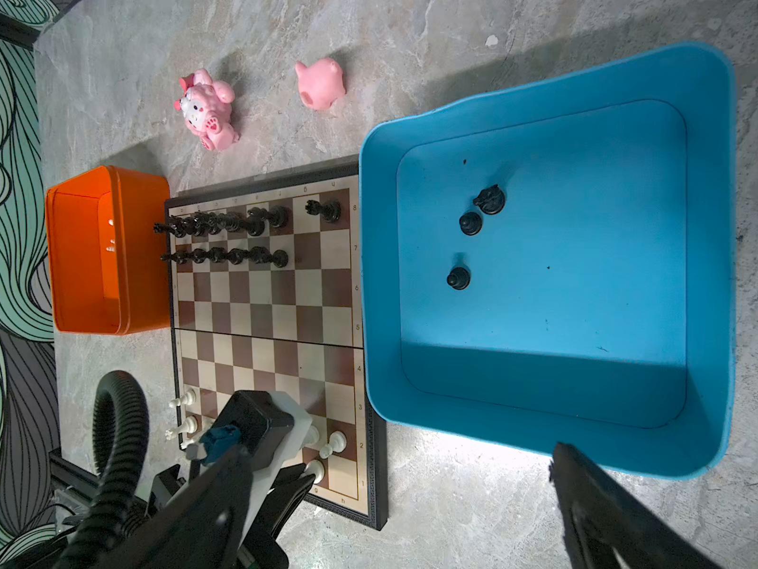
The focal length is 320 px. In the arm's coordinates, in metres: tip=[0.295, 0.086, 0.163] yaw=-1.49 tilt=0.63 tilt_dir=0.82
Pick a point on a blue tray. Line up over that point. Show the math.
Blue tray: at (707, 247)
Going straight down, the gripper lands at: (490, 351)
Error right in the picture ≈ 0.107 m
Error up in the picture ≈ 0.064 m
Picture right, in the arm's axes = (cos(yaw), sin(yaw)) = (cos(-1.49), sin(-1.49)) = (0.081, -0.997)
Picture up, in the arm's axes = (-sin(yaw), cos(yaw)) = (0.997, 0.081)
Move = error right × picture right + error up × picture up = 0.107 × (0.081, -0.997) + 0.064 × (0.997, 0.081) = (0.072, -0.101) m
New position = tip + move = (0.295, 0.086) + (0.072, -0.101) = (0.367, -0.015) m
Length of the move = √(0.072² + (-0.101)²) = 0.124 m
Lined up before the move (within 0.02 m)? 0.124 ≥ 0.02, so no
